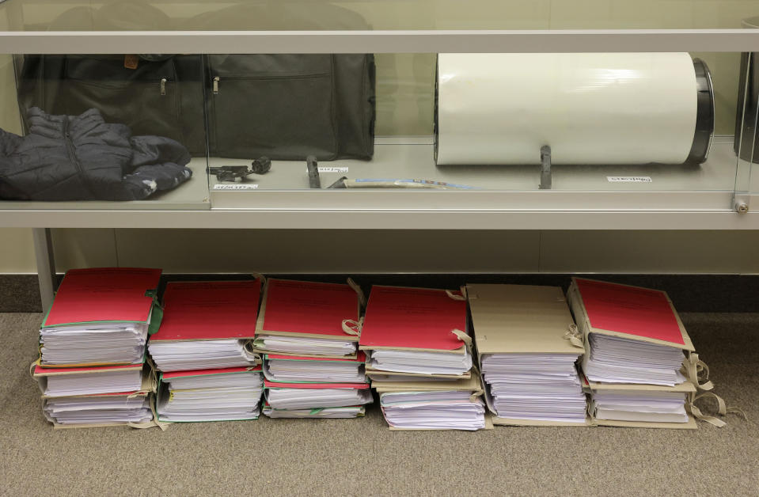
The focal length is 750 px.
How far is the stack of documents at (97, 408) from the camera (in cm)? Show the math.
Endpoints: (43, 411), (151, 408)
Physical size: about 30.2 cm
Size in pixels = sqrt((151 - 43)^2 + (411 - 408)^2) = 108 px
Depth = focal length * physical size / size in pixels = 750 * 30.2 / 108 = 209.7 cm
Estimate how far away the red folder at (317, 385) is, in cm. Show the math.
Endpoints: (264, 383), (370, 387)
Physical size: about 29.4 cm
Size in pixels = sqrt((370 - 264)^2 + (387 - 383)^2) = 106 px
Depth = focal length * physical size / size in pixels = 750 * 29.4 / 106 = 208.0 cm
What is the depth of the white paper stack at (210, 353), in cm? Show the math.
Endpoints: (150, 356), (256, 354)
Physical size: about 28.8 cm
Size in pixels = sqrt((256 - 150)^2 + (356 - 354)^2) = 106 px
Depth = focal length * physical size / size in pixels = 750 * 28.8 / 106 = 203.8 cm
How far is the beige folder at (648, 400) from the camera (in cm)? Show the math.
Endpoints: (583, 387), (697, 391)
Physical size: about 30.9 cm
Size in pixels = sqrt((697 - 583)^2 + (391 - 387)^2) = 114 px
Depth = focal length * physical size / size in pixels = 750 * 30.9 / 114 = 203.3 cm
